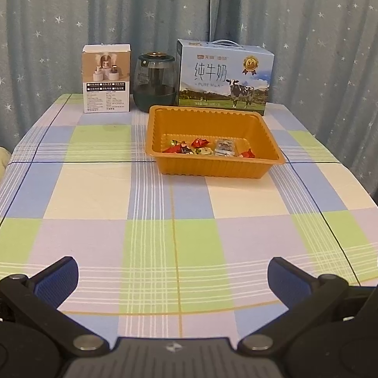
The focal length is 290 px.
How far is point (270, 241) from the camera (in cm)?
45.3
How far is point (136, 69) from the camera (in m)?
0.758
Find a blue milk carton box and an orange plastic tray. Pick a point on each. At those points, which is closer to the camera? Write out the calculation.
Blue milk carton box: at (226, 77), depth ≈ 78.0 cm
Orange plastic tray: at (212, 168), depth ≈ 56.0 cm
Comparison: 56.0 < 78.0
Answer: orange plastic tray
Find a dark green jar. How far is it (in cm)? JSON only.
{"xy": [155, 81], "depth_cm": 77.2}
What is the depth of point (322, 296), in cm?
7.7
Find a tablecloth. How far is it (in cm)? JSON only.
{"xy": [165, 231], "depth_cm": 45.9}
